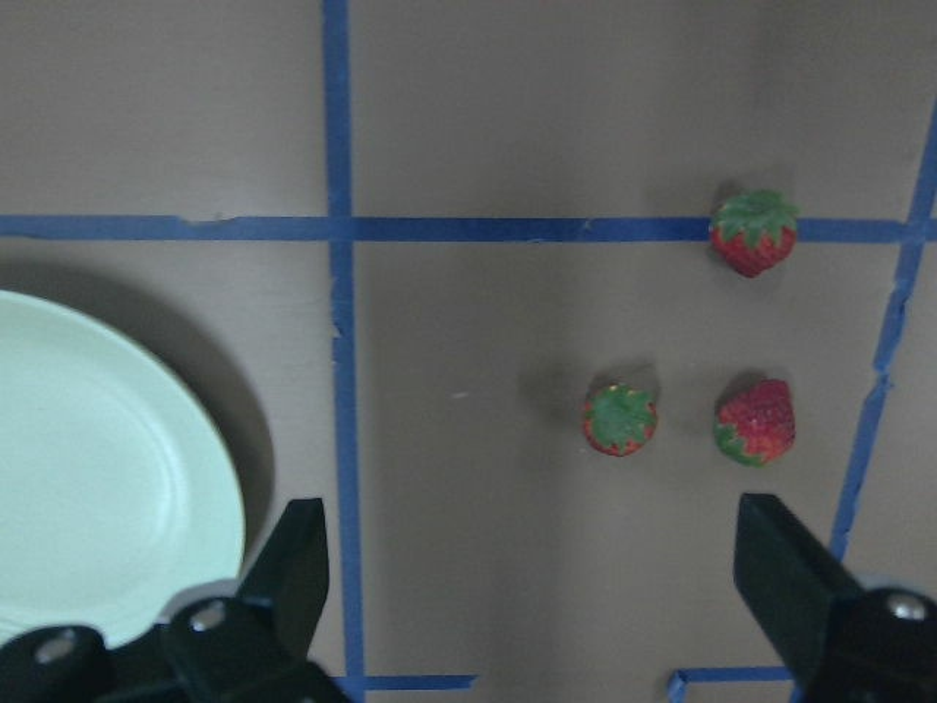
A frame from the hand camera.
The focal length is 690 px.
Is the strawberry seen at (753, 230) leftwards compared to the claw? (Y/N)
N
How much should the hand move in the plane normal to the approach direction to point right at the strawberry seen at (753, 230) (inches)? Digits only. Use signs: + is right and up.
3.4, 2.4
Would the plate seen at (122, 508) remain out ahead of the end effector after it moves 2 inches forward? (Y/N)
Y
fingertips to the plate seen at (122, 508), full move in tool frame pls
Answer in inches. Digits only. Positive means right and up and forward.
-6.9, -2.4, 5.2
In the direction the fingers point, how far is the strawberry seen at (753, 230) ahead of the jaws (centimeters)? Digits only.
11.2
